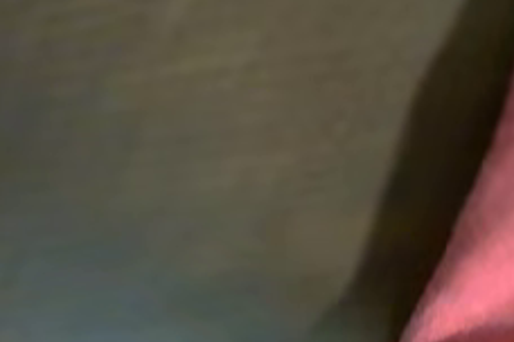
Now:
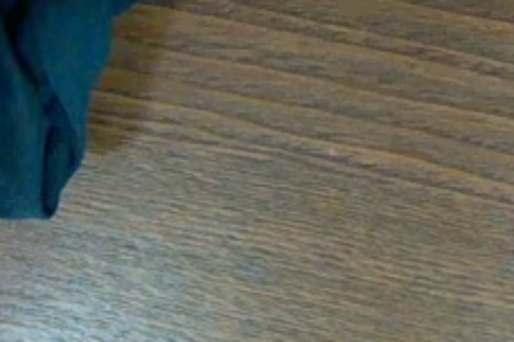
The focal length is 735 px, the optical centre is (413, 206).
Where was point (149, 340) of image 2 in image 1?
out of view
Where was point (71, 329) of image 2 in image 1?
out of view
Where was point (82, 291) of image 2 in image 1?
out of view
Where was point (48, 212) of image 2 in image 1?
out of view
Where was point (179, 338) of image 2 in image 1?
out of view
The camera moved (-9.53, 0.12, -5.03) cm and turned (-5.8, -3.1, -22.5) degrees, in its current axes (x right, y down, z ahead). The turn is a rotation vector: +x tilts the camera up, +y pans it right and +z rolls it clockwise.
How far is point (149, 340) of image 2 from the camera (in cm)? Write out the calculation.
In image 1: out of view, so can't triangulate
Estimated depth ≈ 17.3 cm
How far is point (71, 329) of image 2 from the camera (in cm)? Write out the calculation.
In image 1: out of view, so can't triangulate
Estimated depth ≈ 17.5 cm
